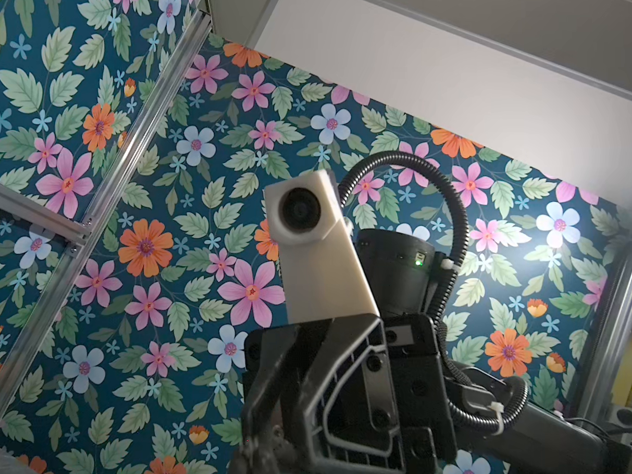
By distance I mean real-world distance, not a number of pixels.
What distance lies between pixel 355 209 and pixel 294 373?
630 millimetres

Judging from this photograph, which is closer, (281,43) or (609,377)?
(609,377)

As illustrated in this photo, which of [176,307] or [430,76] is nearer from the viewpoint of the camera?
[176,307]

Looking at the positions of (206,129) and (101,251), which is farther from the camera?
(206,129)

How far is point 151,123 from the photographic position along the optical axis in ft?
2.446

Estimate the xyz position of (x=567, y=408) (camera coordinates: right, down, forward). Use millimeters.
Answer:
(466, 308, 735)

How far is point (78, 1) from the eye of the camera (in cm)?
48.0

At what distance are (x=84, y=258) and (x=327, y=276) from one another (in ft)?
2.260

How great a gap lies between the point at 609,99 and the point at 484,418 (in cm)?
92.1

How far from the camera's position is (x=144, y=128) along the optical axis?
73.5cm

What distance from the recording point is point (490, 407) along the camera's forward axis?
258 millimetres

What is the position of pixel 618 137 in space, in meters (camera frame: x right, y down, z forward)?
(0.628, -0.191, 0.894)

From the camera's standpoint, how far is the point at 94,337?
639mm

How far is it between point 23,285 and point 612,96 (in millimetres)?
1274

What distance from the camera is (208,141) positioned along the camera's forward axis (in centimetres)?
76.8

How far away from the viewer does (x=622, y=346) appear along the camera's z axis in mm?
749

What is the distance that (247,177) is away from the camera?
29.88 inches

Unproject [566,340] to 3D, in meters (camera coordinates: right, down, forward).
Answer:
(0.477, 0.193, 0.768)

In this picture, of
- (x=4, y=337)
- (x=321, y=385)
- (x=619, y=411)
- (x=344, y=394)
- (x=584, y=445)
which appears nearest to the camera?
(x=321, y=385)

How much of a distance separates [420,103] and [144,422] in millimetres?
874

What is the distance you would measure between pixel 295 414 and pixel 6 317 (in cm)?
71.6

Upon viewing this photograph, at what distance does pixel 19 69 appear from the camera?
0.424 meters

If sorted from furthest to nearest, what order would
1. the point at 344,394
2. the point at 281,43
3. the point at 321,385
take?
1. the point at 281,43
2. the point at 344,394
3. the point at 321,385
